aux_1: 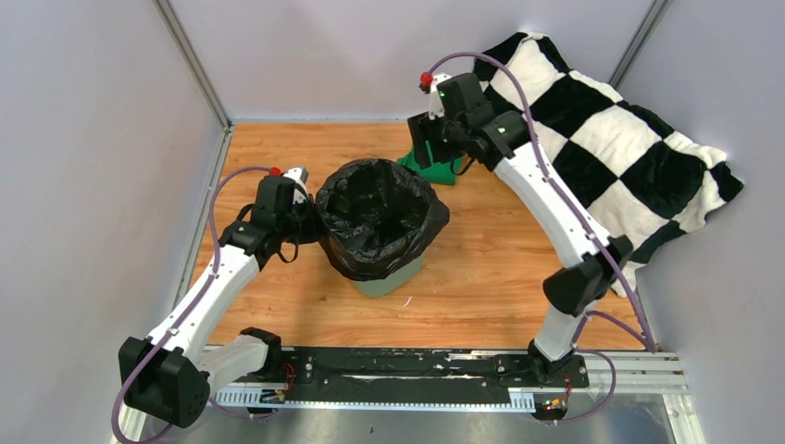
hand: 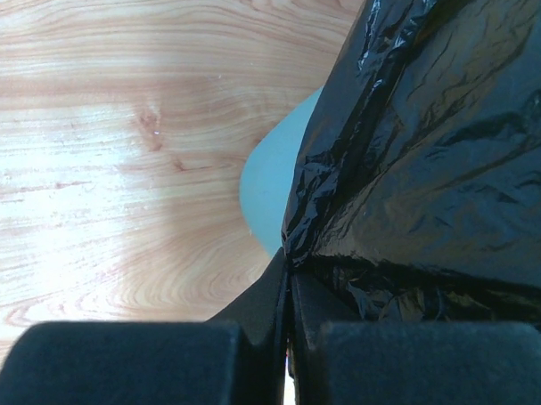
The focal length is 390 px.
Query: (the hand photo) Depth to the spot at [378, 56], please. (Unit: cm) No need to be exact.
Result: 10 cm
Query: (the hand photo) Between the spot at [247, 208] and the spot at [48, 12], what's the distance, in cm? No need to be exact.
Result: 18 cm
